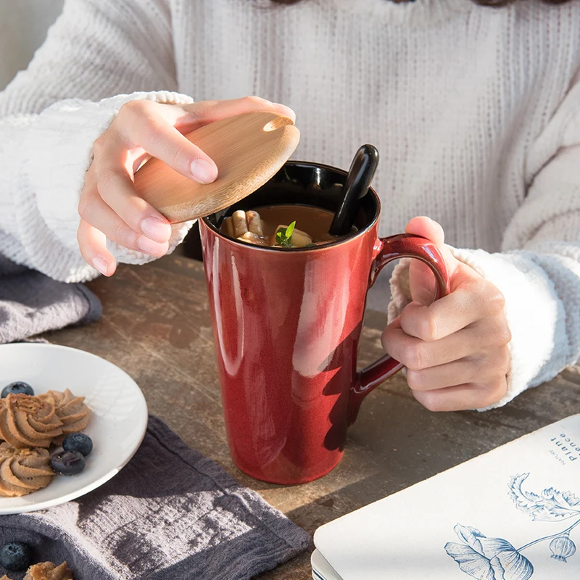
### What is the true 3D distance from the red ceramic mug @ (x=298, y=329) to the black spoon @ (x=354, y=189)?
approx 7.3 centimeters

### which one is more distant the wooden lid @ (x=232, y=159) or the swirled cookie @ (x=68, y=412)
The swirled cookie, by depth.

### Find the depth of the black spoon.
49.5 centimeters or so.

